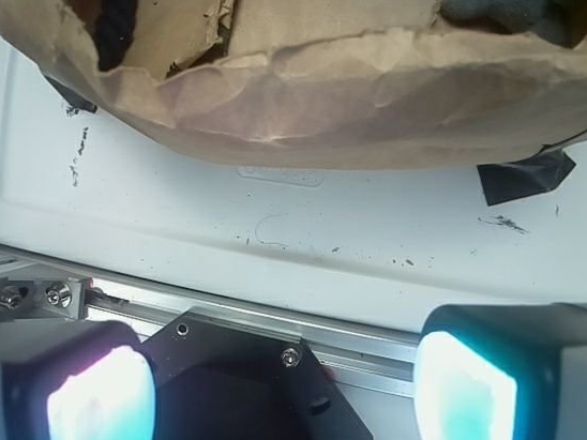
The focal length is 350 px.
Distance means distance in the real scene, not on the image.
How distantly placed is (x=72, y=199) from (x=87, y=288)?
0.054m

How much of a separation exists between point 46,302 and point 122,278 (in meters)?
0.049

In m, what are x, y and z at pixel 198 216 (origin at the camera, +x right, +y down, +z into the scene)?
(-0.052, -0.002, 0.192)

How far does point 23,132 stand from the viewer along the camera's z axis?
200 mm

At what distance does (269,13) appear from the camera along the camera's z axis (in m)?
0.180

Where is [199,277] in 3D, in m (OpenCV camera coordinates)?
(-0.051, 0.032, 0.192)

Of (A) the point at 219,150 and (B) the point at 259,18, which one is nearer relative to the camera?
(A) the point at 219,150

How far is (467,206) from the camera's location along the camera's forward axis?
0.178 m

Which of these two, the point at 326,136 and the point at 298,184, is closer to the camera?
the point at 326,136

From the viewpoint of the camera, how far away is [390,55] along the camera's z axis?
0.174 feet

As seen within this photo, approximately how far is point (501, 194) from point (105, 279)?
0.216 m

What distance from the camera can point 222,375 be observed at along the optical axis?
0.175 metres

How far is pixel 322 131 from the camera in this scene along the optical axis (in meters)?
0.063

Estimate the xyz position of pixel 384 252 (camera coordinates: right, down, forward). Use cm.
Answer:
(4.6, 1.6, 18.3)

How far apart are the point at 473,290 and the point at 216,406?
13.5 centimetres

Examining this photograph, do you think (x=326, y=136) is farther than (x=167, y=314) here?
No

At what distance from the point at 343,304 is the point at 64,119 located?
0.194 metres

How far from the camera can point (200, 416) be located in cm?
14.6

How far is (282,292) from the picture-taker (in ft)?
0.617

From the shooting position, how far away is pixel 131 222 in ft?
0.642

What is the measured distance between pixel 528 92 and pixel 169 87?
5.9cm
